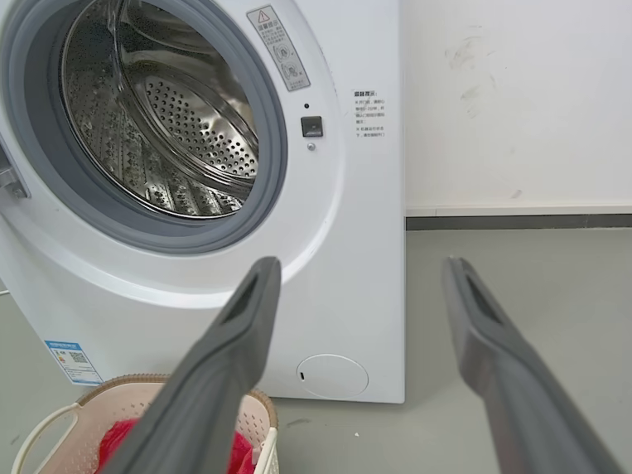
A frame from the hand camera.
camera distance difference pixel (621, 120) vs the white washing machine @ (357, 283) = 38.3cm
closest between the cream laundry basket @ (42, 466) and pixel (81, 328) = The cream laundry basket @ (42, 466)
nearer of pixel (489, 186) and pixel (214, 94) = Pixel (214, 94)
